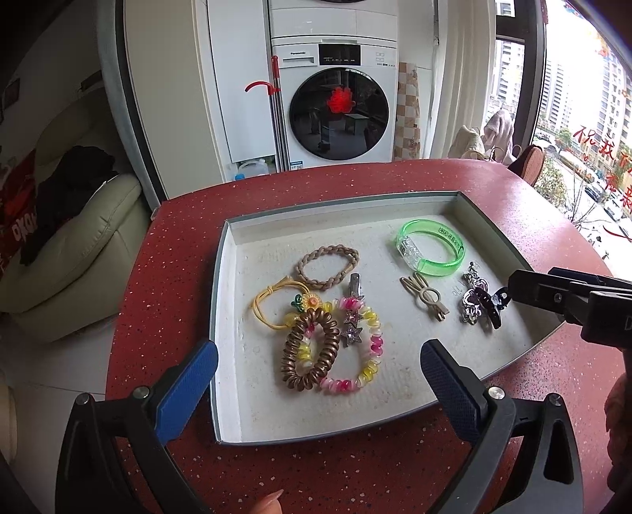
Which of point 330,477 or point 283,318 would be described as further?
point 283,318

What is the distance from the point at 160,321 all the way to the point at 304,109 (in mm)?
1085

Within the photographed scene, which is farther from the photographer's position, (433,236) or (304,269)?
(433,236)

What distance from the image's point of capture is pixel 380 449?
4.94 inches

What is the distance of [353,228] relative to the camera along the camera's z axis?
0.270 m

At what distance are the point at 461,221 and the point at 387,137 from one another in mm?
1071

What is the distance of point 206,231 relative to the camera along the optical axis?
0.293 meters

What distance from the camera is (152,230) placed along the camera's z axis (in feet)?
0.997

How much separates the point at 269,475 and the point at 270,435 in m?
0.031

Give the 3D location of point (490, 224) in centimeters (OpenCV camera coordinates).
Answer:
(19.6, -5.3, 22.4)

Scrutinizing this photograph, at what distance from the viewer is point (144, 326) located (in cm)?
19.8

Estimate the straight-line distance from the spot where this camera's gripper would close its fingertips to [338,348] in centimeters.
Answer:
5.3

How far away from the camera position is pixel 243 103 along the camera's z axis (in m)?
0.879

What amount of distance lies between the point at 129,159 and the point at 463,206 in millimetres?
1062

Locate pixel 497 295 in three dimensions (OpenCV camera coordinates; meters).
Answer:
(0.161, 0.022, 0.176)

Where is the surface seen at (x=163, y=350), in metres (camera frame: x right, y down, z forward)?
(-0.141, 0.073, 0.181)

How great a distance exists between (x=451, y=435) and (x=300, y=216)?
9.66 inches

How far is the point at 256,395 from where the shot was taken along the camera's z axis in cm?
15.4

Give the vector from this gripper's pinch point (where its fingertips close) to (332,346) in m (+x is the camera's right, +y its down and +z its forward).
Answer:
(0.010, 0.019, 0.035)

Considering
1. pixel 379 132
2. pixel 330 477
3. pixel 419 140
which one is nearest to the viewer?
pixel 330 477

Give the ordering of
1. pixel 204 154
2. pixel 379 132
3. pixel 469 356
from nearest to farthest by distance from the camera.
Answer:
pixel 469 356 < pixel 204 154 < pixel 379 132

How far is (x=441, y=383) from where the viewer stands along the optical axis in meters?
0.083

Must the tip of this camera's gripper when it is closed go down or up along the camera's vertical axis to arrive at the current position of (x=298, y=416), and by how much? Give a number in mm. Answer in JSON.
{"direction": "down", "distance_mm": 63}

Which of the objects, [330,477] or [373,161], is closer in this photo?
[330,477]

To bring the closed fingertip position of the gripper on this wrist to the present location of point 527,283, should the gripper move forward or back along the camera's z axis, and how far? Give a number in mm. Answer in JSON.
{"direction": "back", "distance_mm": 25}

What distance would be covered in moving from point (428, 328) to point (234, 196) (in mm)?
318

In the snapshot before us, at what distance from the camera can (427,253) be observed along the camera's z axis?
0.777 ft
